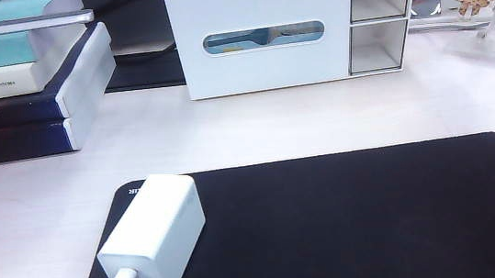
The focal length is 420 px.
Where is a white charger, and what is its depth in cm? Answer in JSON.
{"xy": [152, 239], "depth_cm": 22.8}
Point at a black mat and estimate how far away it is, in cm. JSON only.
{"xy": [387, 267], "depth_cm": 24.6}
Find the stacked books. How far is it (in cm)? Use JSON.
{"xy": [28, 83], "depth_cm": 37.5}
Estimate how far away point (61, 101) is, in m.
0.372
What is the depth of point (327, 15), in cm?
41.2
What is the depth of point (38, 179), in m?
0.357
